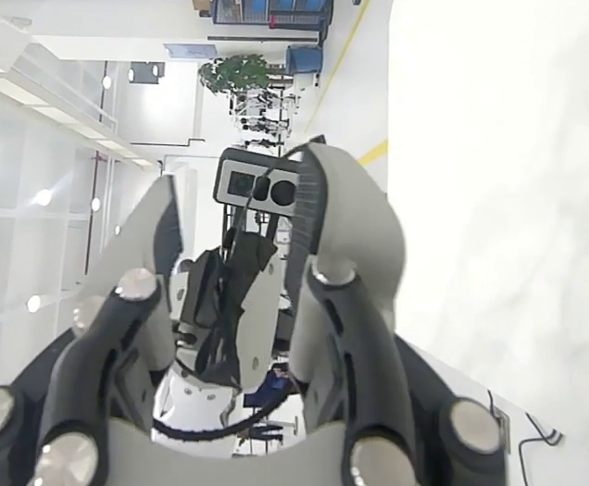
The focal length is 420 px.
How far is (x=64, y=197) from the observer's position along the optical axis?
6.727 metres

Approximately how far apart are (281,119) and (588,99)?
6.545 m

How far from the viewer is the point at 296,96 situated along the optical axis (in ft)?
18.776

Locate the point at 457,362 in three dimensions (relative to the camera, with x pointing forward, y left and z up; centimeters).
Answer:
(50.7, -16.7, -12.1)

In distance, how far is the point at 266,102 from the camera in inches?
248.23

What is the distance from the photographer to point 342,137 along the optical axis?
4.102 metres

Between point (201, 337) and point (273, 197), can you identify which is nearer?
point (201, 337)

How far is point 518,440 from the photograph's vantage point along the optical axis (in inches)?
61.63

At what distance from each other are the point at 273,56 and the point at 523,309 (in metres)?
5.211

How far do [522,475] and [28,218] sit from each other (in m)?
6.766

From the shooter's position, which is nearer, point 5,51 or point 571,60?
point 571,60

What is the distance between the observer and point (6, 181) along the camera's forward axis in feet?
17.957

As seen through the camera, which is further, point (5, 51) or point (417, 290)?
point (5, 51)

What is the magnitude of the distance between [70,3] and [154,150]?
3462mm

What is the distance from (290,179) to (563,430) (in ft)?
0.888

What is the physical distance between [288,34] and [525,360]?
4941mm

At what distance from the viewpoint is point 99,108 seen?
269.70 inches

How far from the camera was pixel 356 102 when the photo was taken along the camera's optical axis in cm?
361.3

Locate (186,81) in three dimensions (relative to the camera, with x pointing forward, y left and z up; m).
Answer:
(6.971, 1.991, 2.969)

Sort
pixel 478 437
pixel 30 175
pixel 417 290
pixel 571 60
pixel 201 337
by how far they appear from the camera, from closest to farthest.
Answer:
pixel 478 437
pixel 201 337
pixel 571 60
pixel 417 290
pixel 30 175

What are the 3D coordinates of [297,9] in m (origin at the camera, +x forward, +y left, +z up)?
(4.243, -0.028, 2.588)

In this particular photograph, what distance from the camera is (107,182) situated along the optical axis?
768.2 centimetres

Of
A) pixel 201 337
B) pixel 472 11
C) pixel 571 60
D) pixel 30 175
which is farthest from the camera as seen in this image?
pixel 30 175
